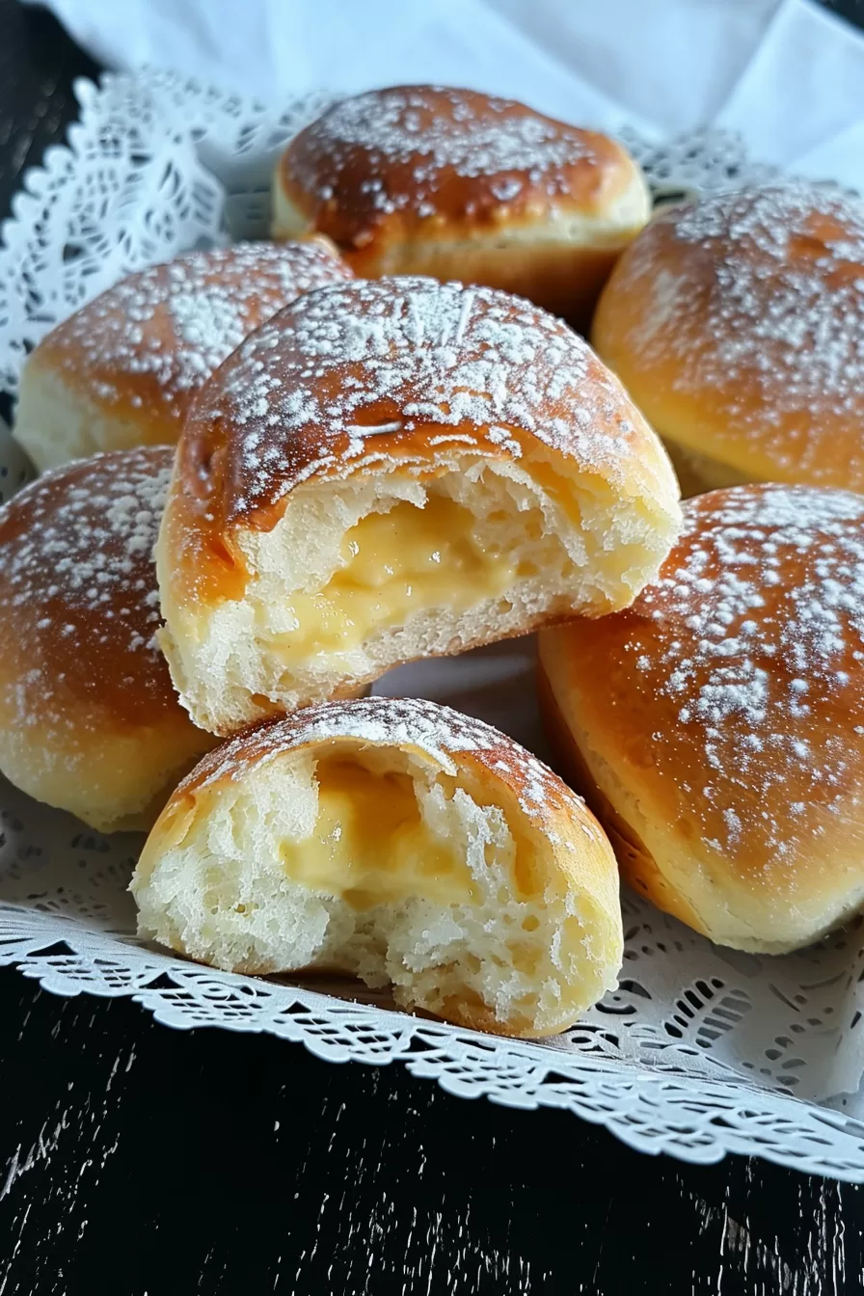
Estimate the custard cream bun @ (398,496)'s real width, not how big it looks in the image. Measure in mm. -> 78
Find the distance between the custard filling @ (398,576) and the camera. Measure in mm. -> 260
